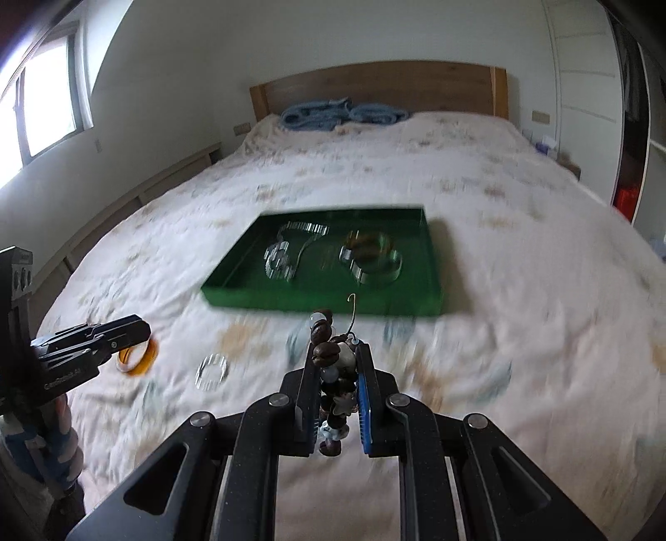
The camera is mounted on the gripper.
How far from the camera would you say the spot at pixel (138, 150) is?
43.2 inches.

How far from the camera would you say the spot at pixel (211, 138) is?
68.8 inches.

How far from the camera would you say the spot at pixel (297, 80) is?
55.0 inches.

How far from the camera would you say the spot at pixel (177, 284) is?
15.2 inches.

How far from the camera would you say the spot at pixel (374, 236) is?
15.1 inches.

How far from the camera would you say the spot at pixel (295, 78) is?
54.7 inches.

